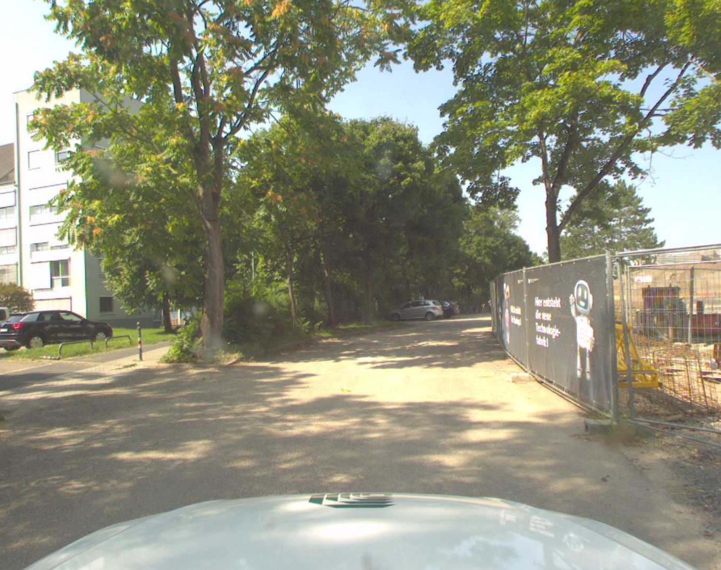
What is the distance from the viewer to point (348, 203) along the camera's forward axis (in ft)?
59.1

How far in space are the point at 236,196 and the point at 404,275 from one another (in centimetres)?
2912

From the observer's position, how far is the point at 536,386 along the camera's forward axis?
855cm

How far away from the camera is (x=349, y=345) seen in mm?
16726

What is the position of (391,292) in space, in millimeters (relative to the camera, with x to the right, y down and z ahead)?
(2550, 635, 44058)

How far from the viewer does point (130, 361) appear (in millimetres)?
13578

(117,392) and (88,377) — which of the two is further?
(88,377)

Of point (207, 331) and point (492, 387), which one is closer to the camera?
point (492, 387)

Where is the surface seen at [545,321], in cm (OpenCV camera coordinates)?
(287, 56, 805)

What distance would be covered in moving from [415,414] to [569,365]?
2.18 meters

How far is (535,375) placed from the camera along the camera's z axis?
8.84 meters

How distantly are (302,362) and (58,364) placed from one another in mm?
6844

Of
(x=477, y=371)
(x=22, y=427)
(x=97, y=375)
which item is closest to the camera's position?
(x=22, y=427)

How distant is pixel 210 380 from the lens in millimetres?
10173

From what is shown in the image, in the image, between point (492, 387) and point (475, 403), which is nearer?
point (475, 403)

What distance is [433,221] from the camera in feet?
85.7

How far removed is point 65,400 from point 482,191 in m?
13.8

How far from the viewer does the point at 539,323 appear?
27.5ft

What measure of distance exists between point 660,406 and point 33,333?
19.6 meters

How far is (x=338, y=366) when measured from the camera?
38.5 ft

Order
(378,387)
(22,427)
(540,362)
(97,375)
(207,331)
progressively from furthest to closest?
(207,331)
(97,375)
(378,387)
(540,362)
(22,427)

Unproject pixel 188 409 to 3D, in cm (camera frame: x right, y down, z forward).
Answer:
(-256, 182, 743)

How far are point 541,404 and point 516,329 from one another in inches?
138
